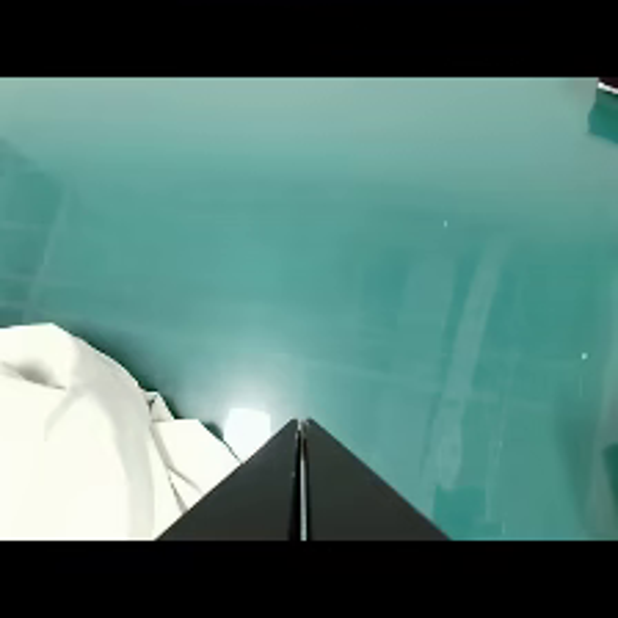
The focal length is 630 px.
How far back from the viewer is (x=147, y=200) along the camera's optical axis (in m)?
0.62

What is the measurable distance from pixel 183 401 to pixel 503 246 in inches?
12.12

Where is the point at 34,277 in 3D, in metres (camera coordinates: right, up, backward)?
(-0.231, 0.065, -0.626)

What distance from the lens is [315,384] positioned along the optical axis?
54.8 centimetres

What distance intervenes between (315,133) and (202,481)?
33.5 cm

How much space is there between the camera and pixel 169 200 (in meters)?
0.61

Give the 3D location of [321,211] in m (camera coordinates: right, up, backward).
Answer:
(0.049, 0.121, -0.579)

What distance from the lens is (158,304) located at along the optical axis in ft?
1.94

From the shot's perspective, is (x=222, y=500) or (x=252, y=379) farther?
(x=252, y=379)

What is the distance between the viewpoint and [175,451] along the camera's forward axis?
0.51 metres

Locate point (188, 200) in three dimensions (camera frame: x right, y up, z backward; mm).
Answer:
(-76, 138, -608)

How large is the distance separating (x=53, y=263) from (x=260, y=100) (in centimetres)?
25.8

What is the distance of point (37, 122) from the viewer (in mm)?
666

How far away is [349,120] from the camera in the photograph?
0.59m

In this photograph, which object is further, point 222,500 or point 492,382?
point 492,382

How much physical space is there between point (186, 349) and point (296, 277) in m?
0.12

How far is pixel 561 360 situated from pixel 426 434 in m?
0.12

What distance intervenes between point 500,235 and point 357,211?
0.411 ft

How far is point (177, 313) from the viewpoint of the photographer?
0.58m

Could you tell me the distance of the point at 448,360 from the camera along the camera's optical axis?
0.53m
